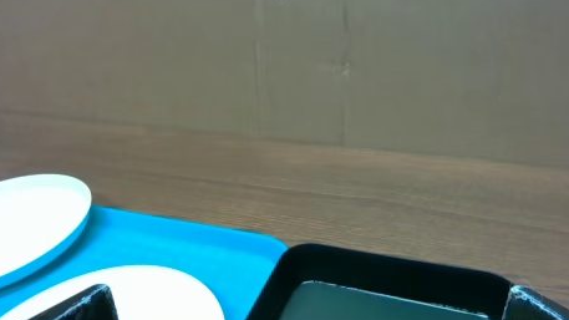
(1) Which is nearer in depth, pixel (442, 248) or pixel (127, 87)?
A: pixel (127, 87)
B: pixel (442, 248)
Solution: B
(2) depth of pixel (532, 50)
A: 102 centimetres
B: 49 centimetres
Solution: B
(3) What is the true 3D distance from pixel (532, 50) to pixel (127, 87)?
A: 65 centimetres
B: 38 centimetres
Solution: A
(4) Which one is closer up, pixel (418, 295) or pixel (221, 169)?
A: pixel (221, 169)
B: pixel (418, 295)
Solution: B
(5) Quick one: depth of pixel (294, 71)?
A: 62 centimetres
B: 35 centimetres
C: 20 centimetres
Solution: A
(6) If I drew a straight line from pixel (442, 248) to pixel (221, 169), how long would it be?
A: 57 centimetres
B: 33 centimetres
C: 19 centimetres
Solution: B
(7) From where this photo was taken, how far away is pixel (354, 233)?
A: 87 centimetres
B: 22 centimetres
C: 43 centimetres
Solution: C
(8) Quick check: how far is pixel (294, 71) from pixel (354, 233)?
A: 14 centimetres
B: 29 centimetres
Solution: B
